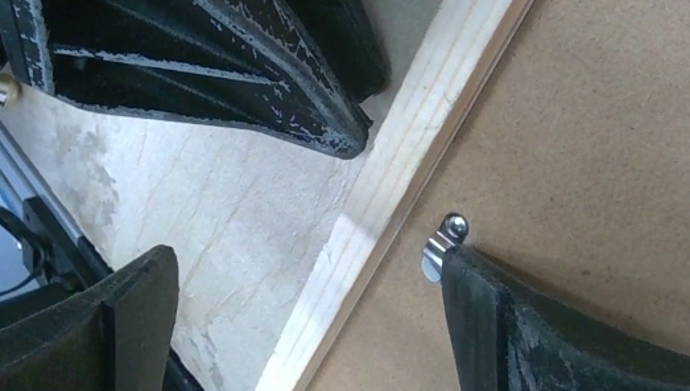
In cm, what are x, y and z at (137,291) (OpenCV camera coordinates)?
(-4.1, 1.9, 11.1)

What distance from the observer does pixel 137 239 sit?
311mm

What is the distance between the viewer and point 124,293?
4.13 inches

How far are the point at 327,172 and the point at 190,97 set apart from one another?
0.062 meters

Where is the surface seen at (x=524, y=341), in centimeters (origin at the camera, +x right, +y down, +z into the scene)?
(2.9, 2.3, 9.3)

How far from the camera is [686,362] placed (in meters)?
0.077

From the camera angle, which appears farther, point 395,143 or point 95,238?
point 95,238

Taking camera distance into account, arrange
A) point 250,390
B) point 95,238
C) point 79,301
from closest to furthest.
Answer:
point 79,301 → point 250,390 → point 95,238

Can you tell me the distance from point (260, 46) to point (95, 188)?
255 mm

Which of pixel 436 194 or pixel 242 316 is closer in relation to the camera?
pixel 436 194

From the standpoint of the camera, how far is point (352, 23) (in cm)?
14.4

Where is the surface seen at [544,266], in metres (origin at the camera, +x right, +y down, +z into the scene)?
(0.047, 0.017, 0.137)

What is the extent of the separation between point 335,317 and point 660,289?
0.094m

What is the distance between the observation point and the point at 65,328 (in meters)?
0.087

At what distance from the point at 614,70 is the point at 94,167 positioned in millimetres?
289

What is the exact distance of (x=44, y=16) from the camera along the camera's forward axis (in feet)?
0.347

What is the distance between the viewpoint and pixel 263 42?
11.3 centimetres

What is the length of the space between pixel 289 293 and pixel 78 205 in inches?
7.97

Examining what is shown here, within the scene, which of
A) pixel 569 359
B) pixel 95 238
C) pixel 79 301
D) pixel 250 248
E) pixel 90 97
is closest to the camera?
pixel 569 359

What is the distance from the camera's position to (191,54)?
0.125 metres

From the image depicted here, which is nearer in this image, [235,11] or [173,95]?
[235,11]

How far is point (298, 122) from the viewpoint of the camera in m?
0.145

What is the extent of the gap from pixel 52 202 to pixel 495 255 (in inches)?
13.39
